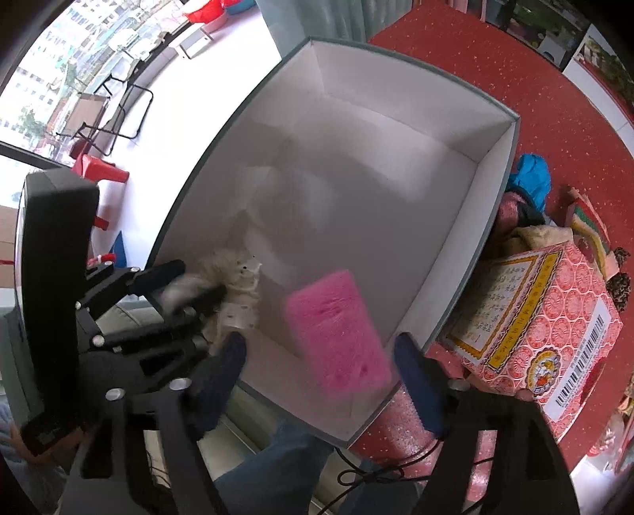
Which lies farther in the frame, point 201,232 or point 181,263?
point 201,232

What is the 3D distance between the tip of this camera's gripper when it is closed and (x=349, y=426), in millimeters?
65

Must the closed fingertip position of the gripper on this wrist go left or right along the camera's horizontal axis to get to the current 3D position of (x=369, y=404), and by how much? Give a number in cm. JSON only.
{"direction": "right", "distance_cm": 3.0}

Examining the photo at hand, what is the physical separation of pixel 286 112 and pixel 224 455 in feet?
1.875

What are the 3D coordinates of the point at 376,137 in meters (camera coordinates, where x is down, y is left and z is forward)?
(-0.140, -0.060, 0.226)

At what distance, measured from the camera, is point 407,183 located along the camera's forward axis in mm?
218

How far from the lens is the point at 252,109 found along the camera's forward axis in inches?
6.66

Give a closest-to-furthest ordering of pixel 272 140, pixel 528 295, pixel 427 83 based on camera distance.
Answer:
pixel 528 295
pixel 427 83
pixel 272 140

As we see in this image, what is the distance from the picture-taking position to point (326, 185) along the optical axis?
233mm

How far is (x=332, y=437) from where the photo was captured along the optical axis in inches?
5.03

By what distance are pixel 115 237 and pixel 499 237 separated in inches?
62.87

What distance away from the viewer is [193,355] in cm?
11.1

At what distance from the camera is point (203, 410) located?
2.69 inches

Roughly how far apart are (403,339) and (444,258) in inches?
4.21

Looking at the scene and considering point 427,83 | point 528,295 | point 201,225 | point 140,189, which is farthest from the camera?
point 140,189

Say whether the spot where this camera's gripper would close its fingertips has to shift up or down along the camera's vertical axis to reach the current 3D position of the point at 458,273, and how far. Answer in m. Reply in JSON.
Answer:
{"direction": "up", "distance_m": 0.035}

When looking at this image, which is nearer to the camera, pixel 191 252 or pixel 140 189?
pixel 191 252

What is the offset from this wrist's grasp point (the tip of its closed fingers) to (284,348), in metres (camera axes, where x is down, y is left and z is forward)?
(0.040, 0.035, 0.100)

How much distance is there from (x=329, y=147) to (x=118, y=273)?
22.7 cm

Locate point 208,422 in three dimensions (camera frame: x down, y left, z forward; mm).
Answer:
(54, 39, 68)

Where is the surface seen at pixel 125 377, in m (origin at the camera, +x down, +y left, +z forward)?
(0.047, 0.085, 0.074)

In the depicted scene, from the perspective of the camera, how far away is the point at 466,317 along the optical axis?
0.134 metres

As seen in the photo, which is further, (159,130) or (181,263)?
(159,130)

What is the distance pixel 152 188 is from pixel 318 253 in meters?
1.204

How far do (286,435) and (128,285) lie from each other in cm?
37.6

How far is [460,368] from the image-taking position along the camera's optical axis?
199 mm

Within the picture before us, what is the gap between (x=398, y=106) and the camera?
19.7 cm
